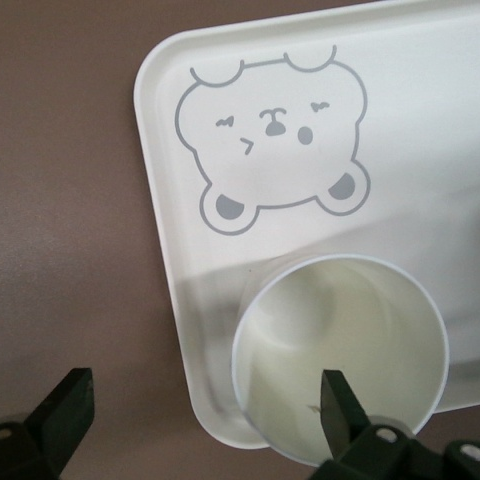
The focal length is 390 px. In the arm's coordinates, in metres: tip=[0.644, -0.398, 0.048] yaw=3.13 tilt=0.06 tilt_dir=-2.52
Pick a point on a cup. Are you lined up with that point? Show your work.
Cup: at (351, 314)
Where the gripper would land: (208, 352)
Gap right in the image ≈ 0.079 m
Gap up in the image ≈ 0.019 m
Image right, in the arm's axes = (cos(yaw), sin(yaw)) = (cos(3.13), sin(3.13)) = (-1.000, 0.012)
Image up, in the arm's axes = (-sin(yaw), cos(yaw)) = (-0.012, -1.000)
Move = gap right · image right + gap up · image up = 0.079 · (-1.000, 0.012) + 0.019 · (-0.012, -1.000) = (-0.079, -0.018) m
New position = tip + move = (0.644, -0.398) + (-0.079, -0.018) = (0.565, -0.416) m
Length of the move = √((-0.079)² + (-0.018)²) = 0.081 m
Lined up (within 0.02 m)? 0.081 ≥ 0.02, so no
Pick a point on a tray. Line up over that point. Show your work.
Tray: at (375, 129)
Where the gripper would land: (208, 352)
Gap right in the image ≈ 0.094 m
Gap up in the image ≈ 0.120 m
Image right, in the arm's axes = (cos(yaw), sin(yaw)) = (cos(3.13), sin(3.13)) = (-1.000, 0.012)
Image up, in the arm's axes = (-sin(yaw), cos(yaw)) = (-0.012, -1.000)
Move = gap right · image right + gap up · image up = 0.094 · (-1.000, 0.012) + 0.120 · (-0.012, -1.000) = (-0.095, -0.119) m
New position = tip + move = (0.644, -0.398) + (-0.095, -0.119) = (0.549, -0.517) m
Length of the move = √((-0.095)² + (-0.119)²) = 0.152 m
Lined up already (within 0.02 m)? 0.152 ≥ 0.02, so no
